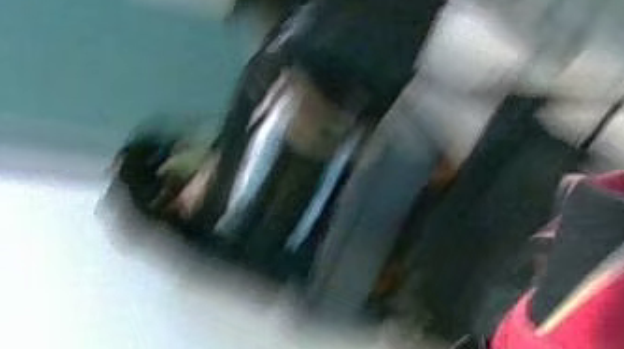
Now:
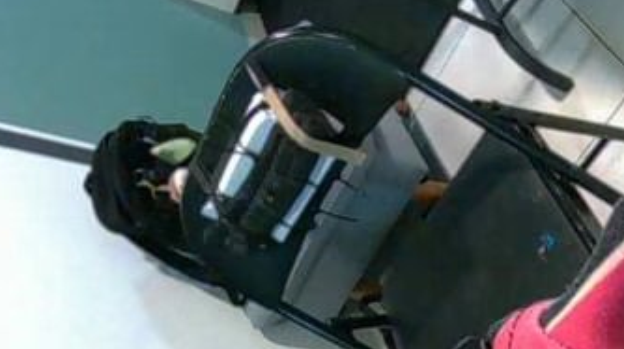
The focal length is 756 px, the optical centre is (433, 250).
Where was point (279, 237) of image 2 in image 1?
[295, 244]
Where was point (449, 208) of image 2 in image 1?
[465, 189]
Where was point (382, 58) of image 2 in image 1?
[382, 51]
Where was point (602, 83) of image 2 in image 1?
[608, 48]
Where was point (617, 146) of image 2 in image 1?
out of view
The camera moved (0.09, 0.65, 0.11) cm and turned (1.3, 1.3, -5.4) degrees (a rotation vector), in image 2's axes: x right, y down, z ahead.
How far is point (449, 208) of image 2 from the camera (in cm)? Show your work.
Same point in image 1: (465, 189)
Lens distortion: small
Without the rotation = (465, 189) rotated by (-1.3, -1.3, 5.4) degrees = (453, 209)
Parallax in x = 453 - 449 = 4 px, too small to triangulate
Depth by eye ≈ 100.1 cm
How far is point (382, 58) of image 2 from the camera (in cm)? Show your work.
Same point in image 1: (382, 51)
Lens distortion: small
Without the rotation = (382, 51) rotated by (-1.3, -1.3, 5.4) degrees = (383, 64)
Parallax in y = 64 - 58 = 6 px, too small to triangulate
Depth by eye ≈ 86.3 cm
